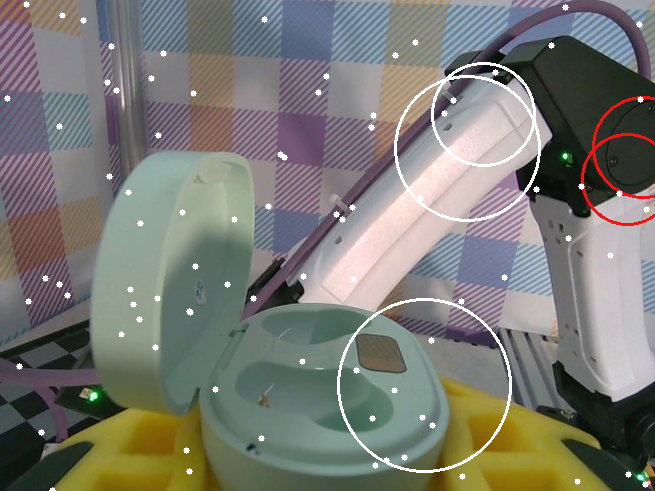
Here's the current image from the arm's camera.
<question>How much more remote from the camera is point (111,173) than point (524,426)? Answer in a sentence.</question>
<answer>The difference in camera distance, point (111,173) minus point (524,426), is 70.2 cm.</answer>
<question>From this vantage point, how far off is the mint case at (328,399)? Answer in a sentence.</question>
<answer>Relative to the camera, the mint case at (328,399) sits at a depth of 7.0 cm.</answer>
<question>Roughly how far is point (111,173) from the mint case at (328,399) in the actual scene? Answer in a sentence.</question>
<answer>distance from point (111,173) to the mint case at (328,399) is roughly 82.4 cm</answer>
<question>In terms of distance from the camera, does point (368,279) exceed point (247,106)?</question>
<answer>Nope</answer>
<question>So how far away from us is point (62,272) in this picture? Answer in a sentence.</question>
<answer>Point (62,272) has a depth from the camera of 68.7 cm.</answer>
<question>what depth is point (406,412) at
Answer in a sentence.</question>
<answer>In camera coordinates, point (406,412) has a depth of 6.0 cm.</answer>
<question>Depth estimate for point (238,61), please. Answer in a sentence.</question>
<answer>Point (238,61) sits 70.4 cm from the camera.</answer>
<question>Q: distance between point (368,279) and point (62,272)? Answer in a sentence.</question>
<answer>The 3D distance between point (368,279) and point (62,272) comes to 64.9 cm.</answer>
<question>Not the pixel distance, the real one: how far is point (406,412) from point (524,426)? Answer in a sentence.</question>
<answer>From point (406,412) to point (524,426) it is 2.2 cm.</answer>
